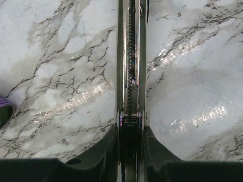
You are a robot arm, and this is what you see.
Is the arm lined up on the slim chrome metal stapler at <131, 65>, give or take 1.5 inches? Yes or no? No
